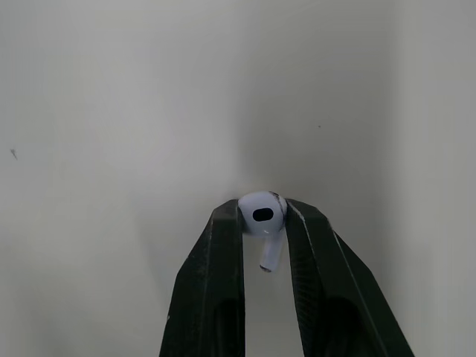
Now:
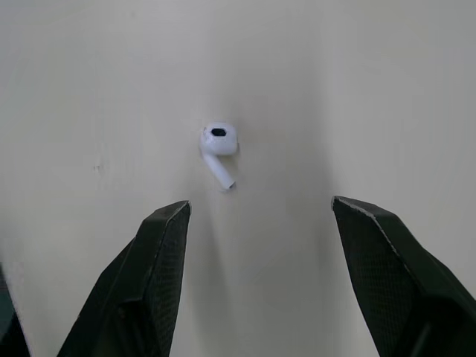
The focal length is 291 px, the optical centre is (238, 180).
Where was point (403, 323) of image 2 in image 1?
on the gripper
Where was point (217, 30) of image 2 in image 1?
out of view
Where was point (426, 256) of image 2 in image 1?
on the gripper
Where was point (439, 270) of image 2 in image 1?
on the gripper
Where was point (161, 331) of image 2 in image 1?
on the gripper
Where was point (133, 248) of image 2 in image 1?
on the gripper
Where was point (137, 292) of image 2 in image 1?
on the gripper
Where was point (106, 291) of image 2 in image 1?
on the gripper
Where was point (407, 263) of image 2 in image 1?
on the gripper
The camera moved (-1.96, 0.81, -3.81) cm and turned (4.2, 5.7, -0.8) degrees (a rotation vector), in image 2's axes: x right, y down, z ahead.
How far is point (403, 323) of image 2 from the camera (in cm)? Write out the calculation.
Match in image 1: it moves with the camera, so can't triangulate
Depth by eye ≈ 6.2 cm
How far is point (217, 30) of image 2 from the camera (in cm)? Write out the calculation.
Match in image 1: out of view, so can't triangulate
Depth by eye ≈ 11.9 cm
